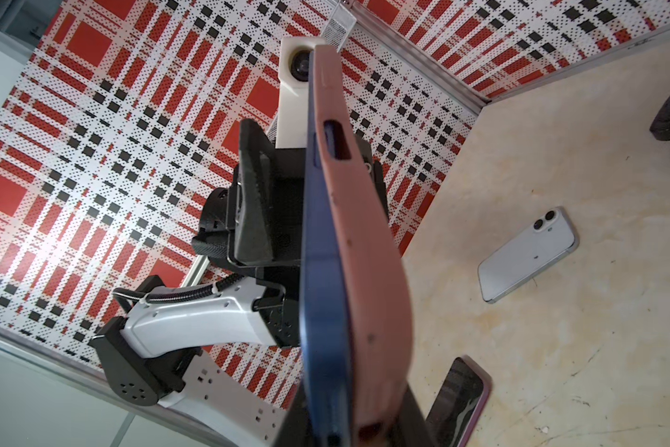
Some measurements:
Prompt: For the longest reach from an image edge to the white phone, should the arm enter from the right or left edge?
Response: left

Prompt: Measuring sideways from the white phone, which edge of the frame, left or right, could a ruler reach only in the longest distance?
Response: left

